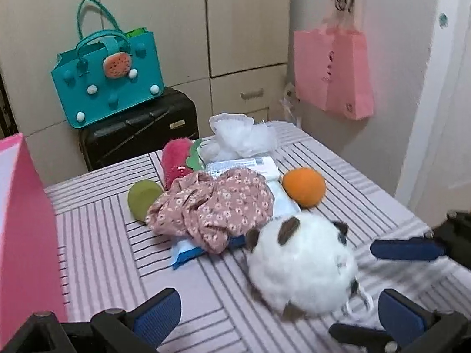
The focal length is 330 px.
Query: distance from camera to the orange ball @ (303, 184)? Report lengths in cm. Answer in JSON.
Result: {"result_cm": 32.2}
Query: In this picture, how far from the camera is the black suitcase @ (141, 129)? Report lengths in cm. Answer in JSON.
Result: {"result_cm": 82.2}
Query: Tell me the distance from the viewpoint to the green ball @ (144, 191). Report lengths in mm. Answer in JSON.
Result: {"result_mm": 300}
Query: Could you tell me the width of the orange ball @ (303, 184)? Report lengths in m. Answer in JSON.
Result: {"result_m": 0.043}
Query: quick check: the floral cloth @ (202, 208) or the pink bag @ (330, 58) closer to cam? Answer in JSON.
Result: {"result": "floral cloth"}
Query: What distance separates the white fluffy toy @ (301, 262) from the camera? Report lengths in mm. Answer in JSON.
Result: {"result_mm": 207}
